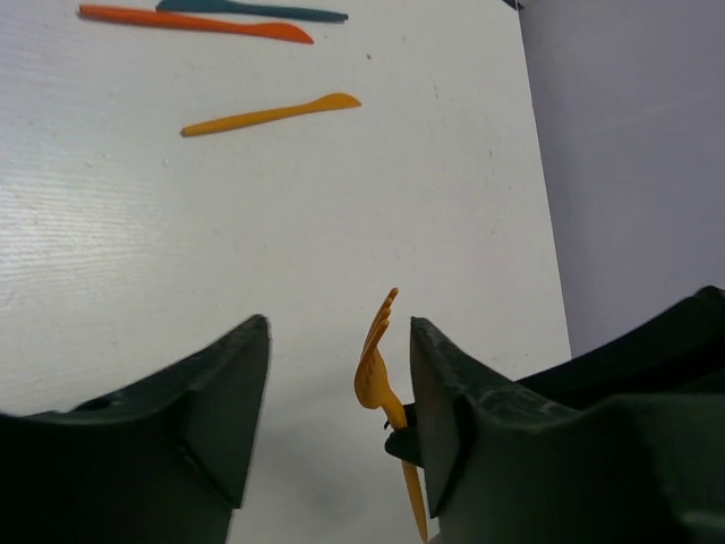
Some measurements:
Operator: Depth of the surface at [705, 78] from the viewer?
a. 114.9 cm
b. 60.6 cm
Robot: b. 60.6 cm
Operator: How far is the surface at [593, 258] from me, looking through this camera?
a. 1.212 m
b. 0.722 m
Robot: b. 0.722 m
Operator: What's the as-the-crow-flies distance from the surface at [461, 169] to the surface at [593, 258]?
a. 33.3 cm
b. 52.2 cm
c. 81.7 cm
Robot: a. 33.3 cm
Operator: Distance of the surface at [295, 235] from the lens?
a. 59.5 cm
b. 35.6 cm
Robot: b. 35.6 cm
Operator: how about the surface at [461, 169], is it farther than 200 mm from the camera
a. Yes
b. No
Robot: a. Yes
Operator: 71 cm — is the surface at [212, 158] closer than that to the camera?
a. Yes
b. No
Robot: a. Yes
